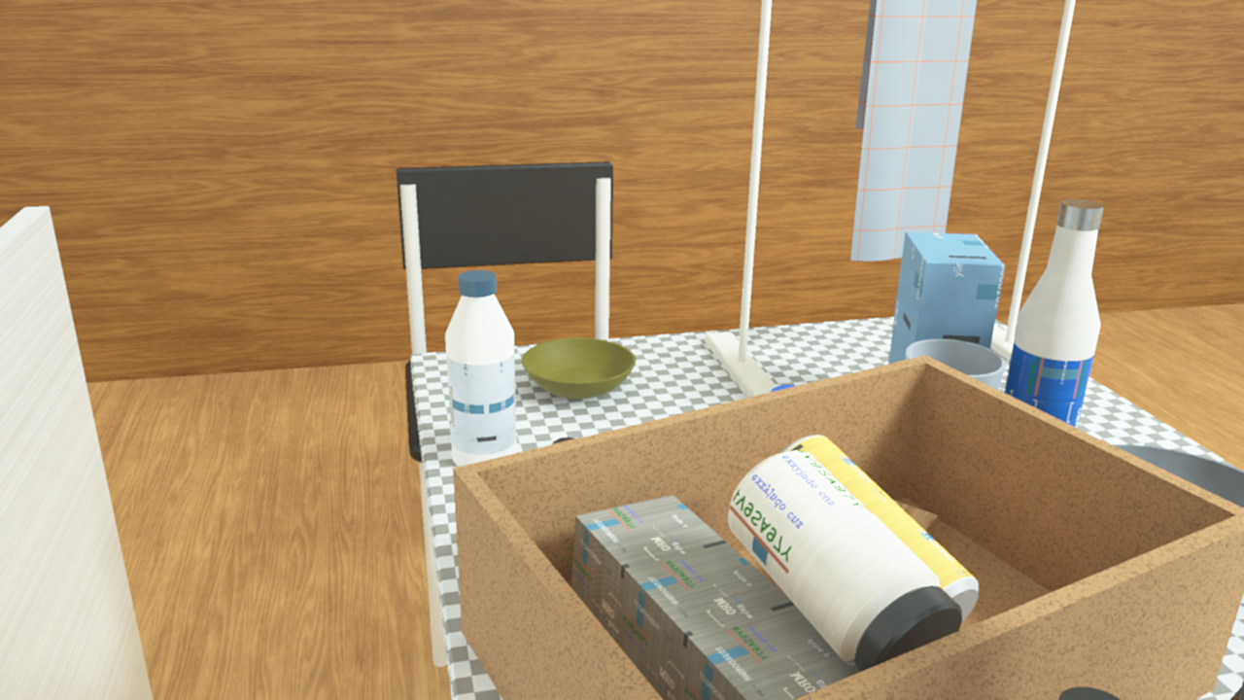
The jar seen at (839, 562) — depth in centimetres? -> 47.8 cm
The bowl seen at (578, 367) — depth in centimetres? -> 100.9 cm
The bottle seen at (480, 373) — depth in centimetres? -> 79.2 cm
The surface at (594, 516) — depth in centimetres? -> 60.8 cm
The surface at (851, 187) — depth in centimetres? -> 327.0 cm
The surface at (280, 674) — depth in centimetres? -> 183.3 cm
